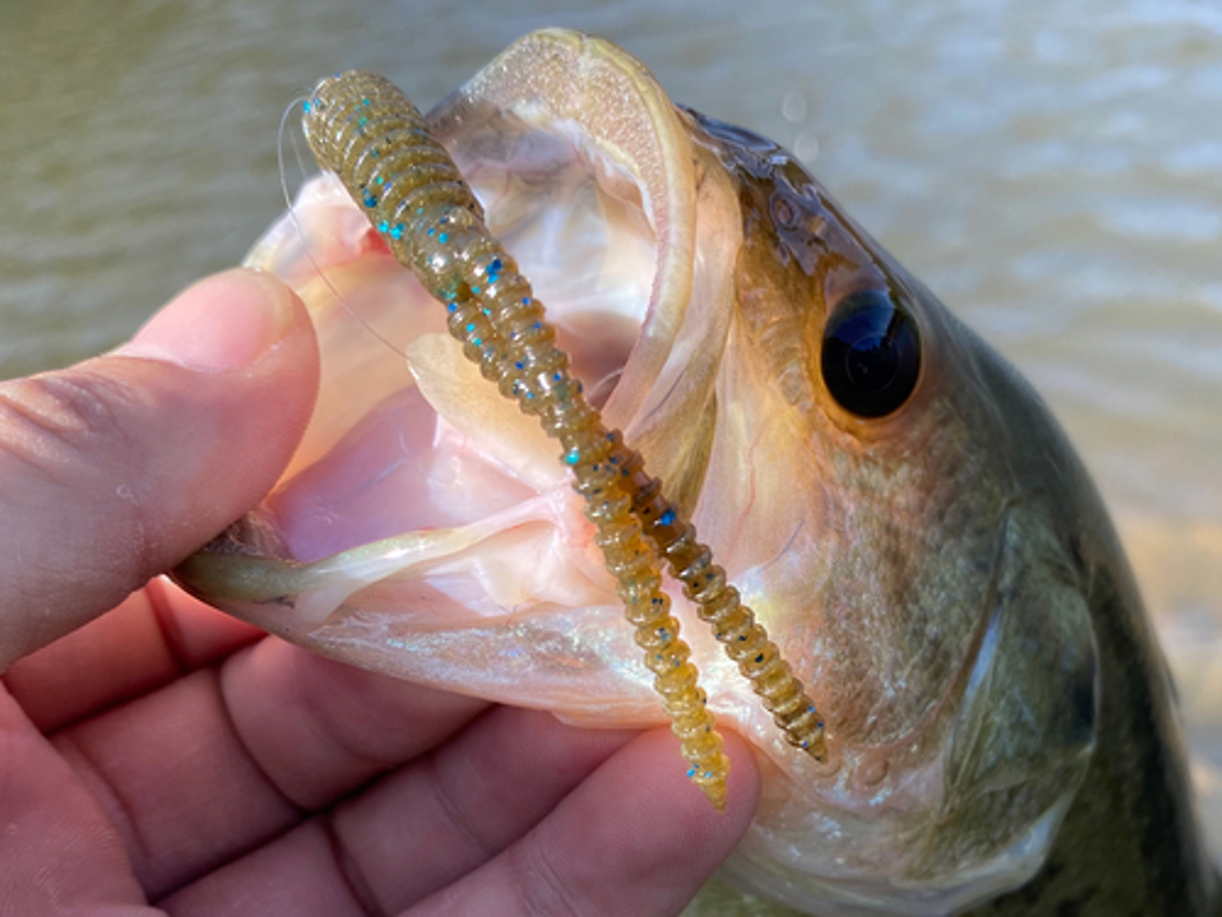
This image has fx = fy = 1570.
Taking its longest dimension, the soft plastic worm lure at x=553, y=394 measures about 0.105m.
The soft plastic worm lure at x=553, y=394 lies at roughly 0.191m from the camera.
